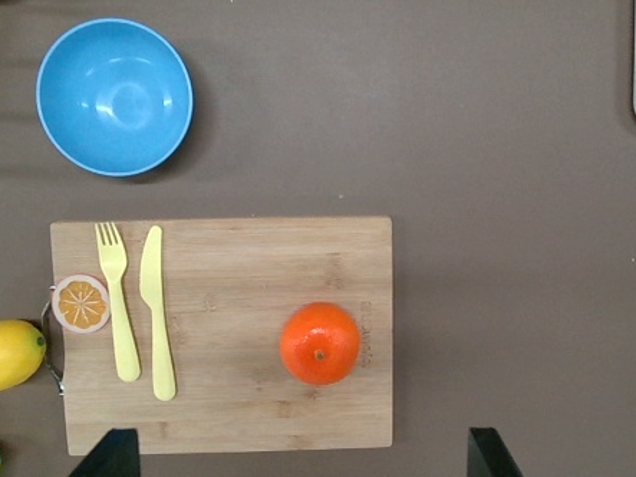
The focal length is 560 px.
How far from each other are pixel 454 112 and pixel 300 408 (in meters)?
0.332

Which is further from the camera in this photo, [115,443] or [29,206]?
[29,206]

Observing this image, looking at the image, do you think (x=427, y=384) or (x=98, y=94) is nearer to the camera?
(x=98, y=94)

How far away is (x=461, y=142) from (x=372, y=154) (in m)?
0.089

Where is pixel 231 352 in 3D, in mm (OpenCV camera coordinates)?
(-85, 113, 558)

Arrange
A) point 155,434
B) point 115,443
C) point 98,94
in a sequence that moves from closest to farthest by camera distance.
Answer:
point 115,443
point 98,94
point 155,434

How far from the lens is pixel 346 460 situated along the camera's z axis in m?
0.585

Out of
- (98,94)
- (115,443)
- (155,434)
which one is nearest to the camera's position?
(115,443)

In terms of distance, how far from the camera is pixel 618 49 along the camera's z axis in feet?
1.735

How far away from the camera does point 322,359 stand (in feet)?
1.634

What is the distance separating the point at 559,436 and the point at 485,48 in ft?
1.340

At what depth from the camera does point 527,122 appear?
1.767 ft

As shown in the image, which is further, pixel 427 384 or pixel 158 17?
pixel 427 384

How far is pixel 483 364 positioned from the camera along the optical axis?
0.571 meters

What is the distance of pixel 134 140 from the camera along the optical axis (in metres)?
0.528

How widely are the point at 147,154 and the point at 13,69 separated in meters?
0.155

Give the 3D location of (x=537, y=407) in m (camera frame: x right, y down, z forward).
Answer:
(0.231, 0.178, 0.577)

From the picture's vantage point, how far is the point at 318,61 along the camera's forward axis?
20.92 inches

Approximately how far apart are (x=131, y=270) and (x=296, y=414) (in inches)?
8.54

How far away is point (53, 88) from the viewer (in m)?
0.493

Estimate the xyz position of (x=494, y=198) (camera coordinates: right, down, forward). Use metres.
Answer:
(0.177, -0.040, 0.549)

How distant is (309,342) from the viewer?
19.58 inches

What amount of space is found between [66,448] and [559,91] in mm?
616
